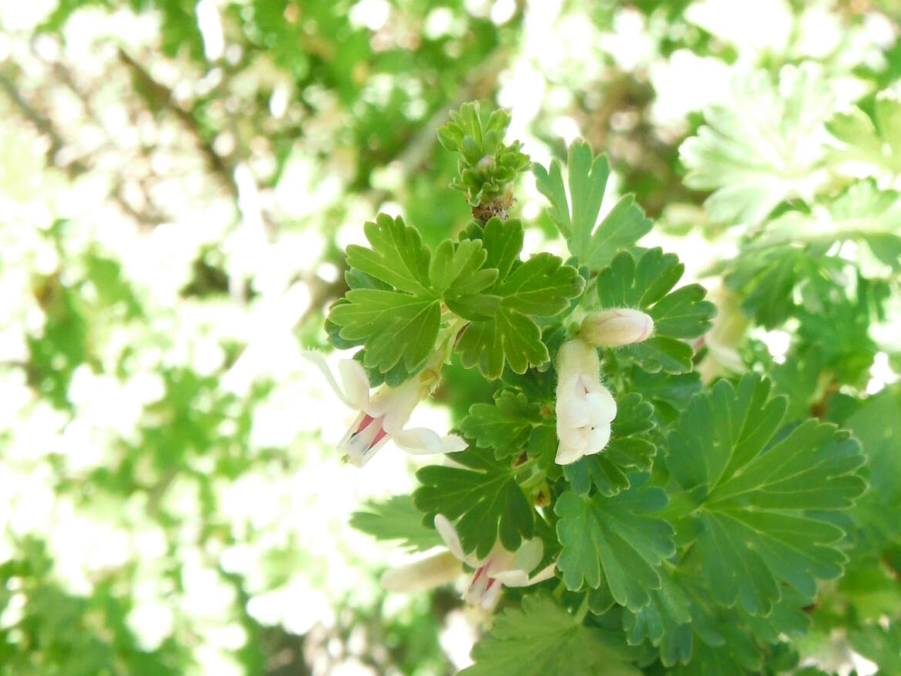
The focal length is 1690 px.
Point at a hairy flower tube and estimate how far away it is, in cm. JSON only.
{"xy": [482, 568], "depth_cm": 14.5}
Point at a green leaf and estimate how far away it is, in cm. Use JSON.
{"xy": [763, 493], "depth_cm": 14.8}
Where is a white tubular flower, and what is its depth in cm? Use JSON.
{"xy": [382, 412], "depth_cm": 14.2}
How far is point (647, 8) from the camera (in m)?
0.28
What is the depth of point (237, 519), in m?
0.25
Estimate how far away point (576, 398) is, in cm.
12.9
